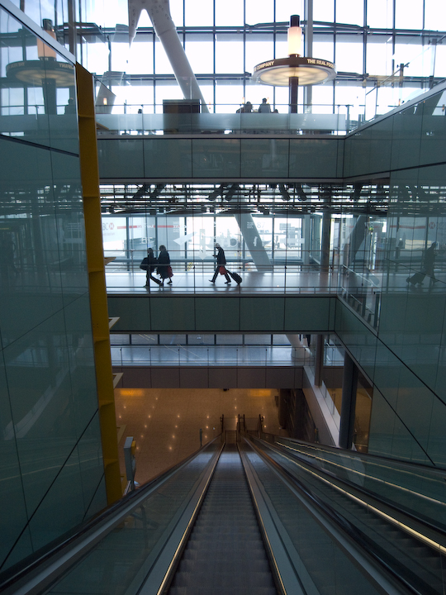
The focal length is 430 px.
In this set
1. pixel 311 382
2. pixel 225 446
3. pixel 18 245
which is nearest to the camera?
pixel 18 245

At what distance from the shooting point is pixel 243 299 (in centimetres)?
1494

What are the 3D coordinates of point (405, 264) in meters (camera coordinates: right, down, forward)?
(3.70, -0.68, 8.64)

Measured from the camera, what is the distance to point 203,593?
111 inches

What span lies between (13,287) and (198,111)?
12.1 meters

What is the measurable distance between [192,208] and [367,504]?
1306cm

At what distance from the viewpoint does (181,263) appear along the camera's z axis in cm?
1534

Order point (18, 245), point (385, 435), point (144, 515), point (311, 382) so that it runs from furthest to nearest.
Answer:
point (311, 382), point (385, 435), point (18, 245), point (144, 515)

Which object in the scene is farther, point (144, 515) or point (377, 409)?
point (377, 409)

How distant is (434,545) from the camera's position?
233 centimetres

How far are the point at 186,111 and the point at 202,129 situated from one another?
2.64 ft

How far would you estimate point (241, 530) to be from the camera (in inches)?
165

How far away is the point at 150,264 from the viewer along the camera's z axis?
15.2 meters

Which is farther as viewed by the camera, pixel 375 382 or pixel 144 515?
pixel 375 382

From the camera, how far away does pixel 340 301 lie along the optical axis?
46.8ft

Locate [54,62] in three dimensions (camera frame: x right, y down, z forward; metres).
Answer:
(-1.99, -2.78, 5.05)

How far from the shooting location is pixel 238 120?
1434cm

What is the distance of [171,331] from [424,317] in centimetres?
934

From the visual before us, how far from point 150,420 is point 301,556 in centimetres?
1894

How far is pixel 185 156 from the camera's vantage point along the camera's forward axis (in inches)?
571

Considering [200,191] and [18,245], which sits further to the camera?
[200,191]

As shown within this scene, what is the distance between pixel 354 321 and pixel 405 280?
13.1ft

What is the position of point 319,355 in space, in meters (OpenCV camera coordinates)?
(4.11, 2.49, 18.27)
